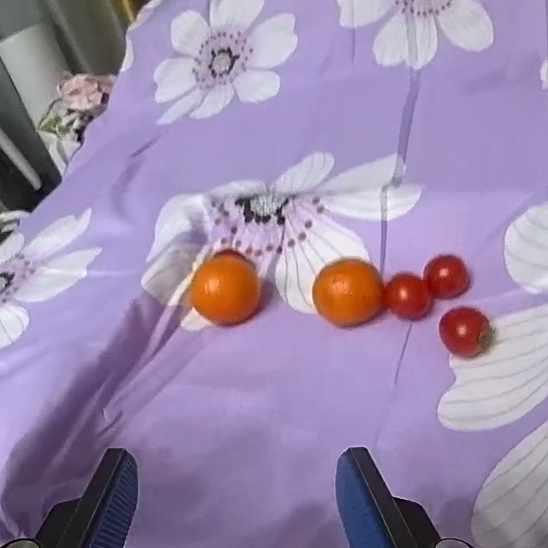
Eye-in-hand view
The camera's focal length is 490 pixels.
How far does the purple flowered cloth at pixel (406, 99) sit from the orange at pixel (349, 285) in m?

0.366

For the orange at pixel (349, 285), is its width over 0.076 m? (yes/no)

No.

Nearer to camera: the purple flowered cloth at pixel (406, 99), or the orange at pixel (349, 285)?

orange

